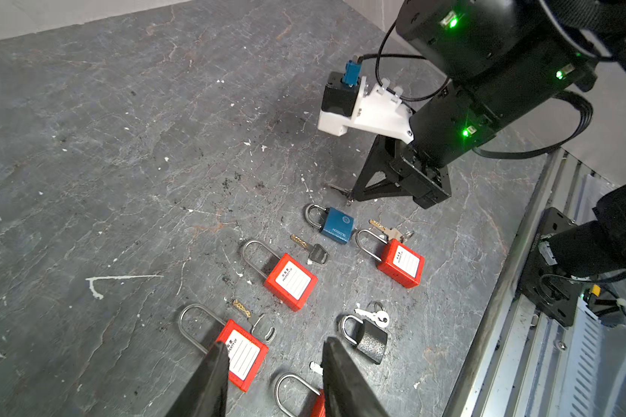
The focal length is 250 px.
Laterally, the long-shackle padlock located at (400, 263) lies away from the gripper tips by 15.4 cm to the right.
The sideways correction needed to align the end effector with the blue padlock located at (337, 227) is 8.1 cm to the right.
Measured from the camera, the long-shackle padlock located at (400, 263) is 30.5 cm away.
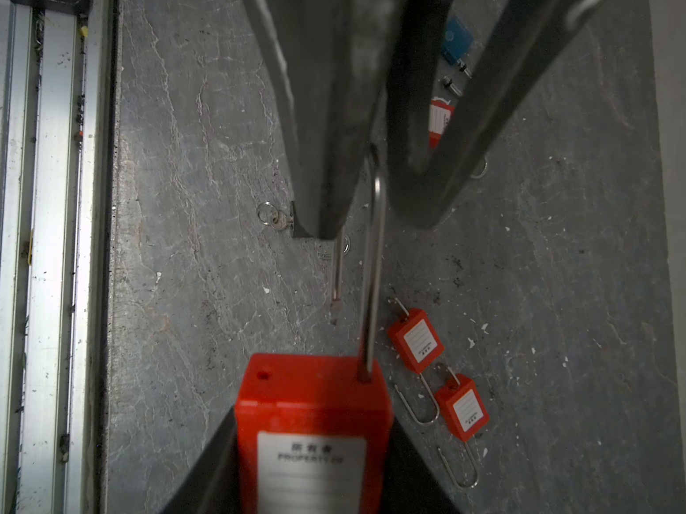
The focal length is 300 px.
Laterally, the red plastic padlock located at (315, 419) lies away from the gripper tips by 0.2 cm to the right.
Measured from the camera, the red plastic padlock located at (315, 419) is 7.3 cm away.
